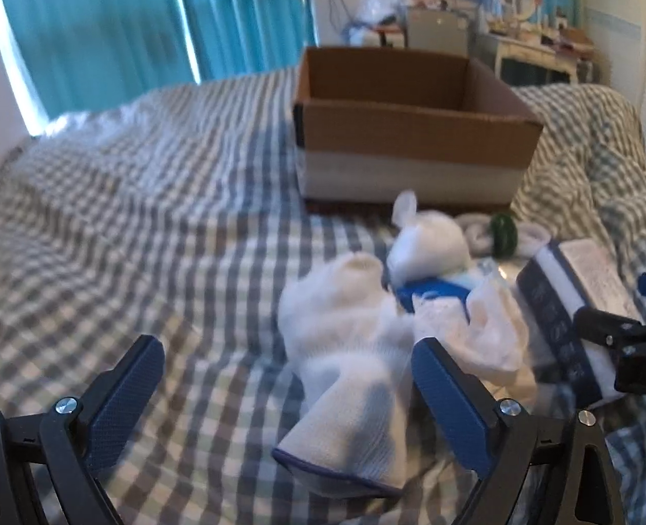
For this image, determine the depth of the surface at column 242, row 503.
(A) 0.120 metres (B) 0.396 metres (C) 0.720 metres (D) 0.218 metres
(A)
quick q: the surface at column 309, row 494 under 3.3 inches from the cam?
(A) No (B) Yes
(A)
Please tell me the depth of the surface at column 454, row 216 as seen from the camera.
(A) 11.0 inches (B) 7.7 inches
(A)
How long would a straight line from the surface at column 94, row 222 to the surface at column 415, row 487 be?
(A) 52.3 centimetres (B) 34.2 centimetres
(B)
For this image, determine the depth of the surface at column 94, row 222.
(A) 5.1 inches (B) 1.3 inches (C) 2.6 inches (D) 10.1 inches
(D)
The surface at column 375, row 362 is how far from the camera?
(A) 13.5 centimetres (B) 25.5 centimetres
(A)
